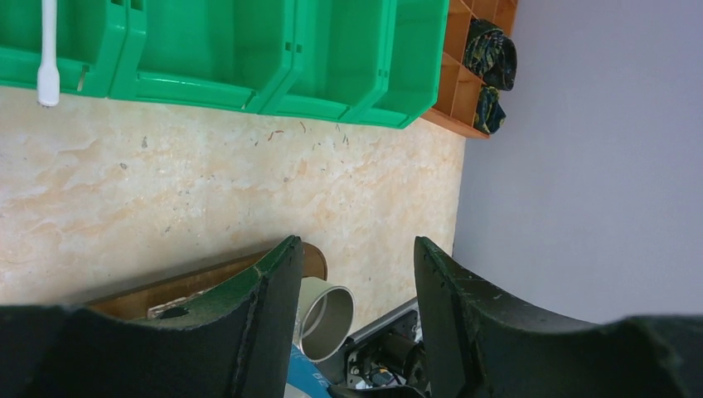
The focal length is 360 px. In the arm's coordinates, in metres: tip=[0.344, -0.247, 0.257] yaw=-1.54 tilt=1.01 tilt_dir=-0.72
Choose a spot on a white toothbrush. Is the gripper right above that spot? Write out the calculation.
White toothbrush: at (47, 75)
Spot straight below the gripper: (154, 182)
Error right in the image ≈ -0.069 m
Error up in the image ≈ 0.077 m
Image right, in the arm's axes = (cos(yaw), sin(yaw)) = (cos(-1.54), sin(-1.54)) = (0.031, -1.000)
Image up, in the arm's axes = (-sin(yaw), cos(yaw)) = (1.000, 0.031)
Move = error right * image right + error up * image up = -0.069 * (0.031, -1.000) + 0.077 * (1.000, 0.031) = (0.075, 0.071) m
New position = tip + move = (0.344, -0.247) + (0.075, 0.071) = (0.419, -0.176) m
Length of the move = sqrt(0.075^2 + 0.071^2) = 0.103 m
Lined up (within 0.02 m)? 0.103 >= 0.02, so no
